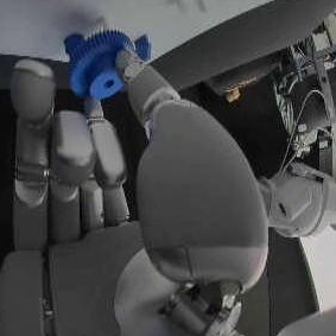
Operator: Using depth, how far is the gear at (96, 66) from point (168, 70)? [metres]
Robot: Around 0.272 m, point to point.
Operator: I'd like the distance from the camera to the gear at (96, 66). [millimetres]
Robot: About 104 mm from the camera.
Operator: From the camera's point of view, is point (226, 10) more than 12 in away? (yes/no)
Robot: No.
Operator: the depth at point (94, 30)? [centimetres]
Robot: 11.9 cm, roughly.
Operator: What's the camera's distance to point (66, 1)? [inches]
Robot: The camera is 2.9 in from point (66, 1).
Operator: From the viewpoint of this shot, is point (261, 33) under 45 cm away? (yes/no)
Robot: Yes.
